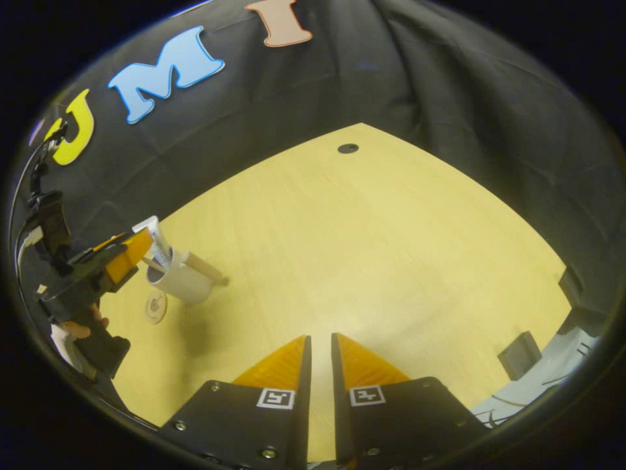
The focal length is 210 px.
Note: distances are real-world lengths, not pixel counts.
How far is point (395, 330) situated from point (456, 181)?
332 millimetres

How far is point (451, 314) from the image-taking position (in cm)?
20.0

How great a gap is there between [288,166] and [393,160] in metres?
0.272

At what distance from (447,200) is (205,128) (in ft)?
2.233

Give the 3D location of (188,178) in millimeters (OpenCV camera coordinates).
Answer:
(-436, -225, 611)

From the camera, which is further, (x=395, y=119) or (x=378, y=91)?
(x=395, y=119)

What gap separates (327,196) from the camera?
1.324 feet

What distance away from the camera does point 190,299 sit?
31.1 cm

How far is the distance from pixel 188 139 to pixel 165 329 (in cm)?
60.6

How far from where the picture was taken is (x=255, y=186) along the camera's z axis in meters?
0.517

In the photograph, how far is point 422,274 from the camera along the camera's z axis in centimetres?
24.8

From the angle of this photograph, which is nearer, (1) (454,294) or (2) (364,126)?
(1) (454,294)

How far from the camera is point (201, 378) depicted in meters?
0.227

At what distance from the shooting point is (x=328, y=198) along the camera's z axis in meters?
0.398

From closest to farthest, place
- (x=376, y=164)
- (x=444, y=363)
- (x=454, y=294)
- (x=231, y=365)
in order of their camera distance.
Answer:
(x=444, y=363)
(x=454, y=294)
(x=231, y=365)
(x=376, y=164)

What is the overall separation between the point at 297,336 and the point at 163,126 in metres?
0.723

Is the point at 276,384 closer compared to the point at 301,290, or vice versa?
the point at 276,384

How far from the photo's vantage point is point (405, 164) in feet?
1.316

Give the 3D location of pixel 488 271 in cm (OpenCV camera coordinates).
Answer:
(24.5, 5.7, 21.1)

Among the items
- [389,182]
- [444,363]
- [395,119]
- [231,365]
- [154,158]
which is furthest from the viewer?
[395,119]

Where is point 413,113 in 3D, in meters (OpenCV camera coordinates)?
(0.349, -0.488, 0.555)

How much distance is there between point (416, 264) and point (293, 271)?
0.183m

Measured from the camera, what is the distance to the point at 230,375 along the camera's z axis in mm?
226
